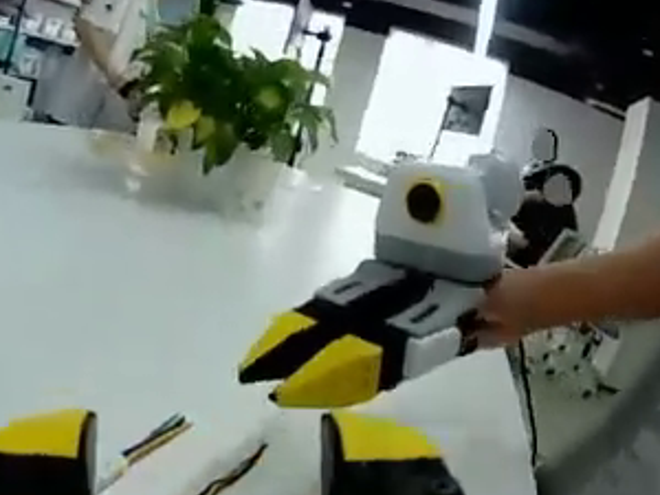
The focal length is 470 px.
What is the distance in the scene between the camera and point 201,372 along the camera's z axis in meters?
0.325

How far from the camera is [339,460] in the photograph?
9.5cm

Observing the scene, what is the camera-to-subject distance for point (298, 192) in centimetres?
138.4

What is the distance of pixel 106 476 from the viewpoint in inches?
7.47

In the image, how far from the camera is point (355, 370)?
0.669 ft

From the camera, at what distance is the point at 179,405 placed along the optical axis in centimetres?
27.7

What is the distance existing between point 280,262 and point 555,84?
18.636 feet

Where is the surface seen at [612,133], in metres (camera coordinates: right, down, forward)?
(3.555, -1.226, 4.801)

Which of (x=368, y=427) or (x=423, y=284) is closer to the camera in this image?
(x=368, y=427)

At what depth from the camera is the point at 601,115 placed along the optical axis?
15.894ft

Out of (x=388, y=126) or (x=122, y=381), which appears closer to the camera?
(x=122, y=381)

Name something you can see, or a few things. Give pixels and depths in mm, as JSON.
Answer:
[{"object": "potted plant", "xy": [225, 93], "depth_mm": 708}]

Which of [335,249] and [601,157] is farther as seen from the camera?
[601,157]

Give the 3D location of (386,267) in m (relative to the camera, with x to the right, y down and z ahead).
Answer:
(0.036, 0.013, 0.294)

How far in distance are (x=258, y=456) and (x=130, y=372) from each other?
0.342ft

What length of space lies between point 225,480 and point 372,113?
18.765ft

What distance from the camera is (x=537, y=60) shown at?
4888mm

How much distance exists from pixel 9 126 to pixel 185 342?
0.950m
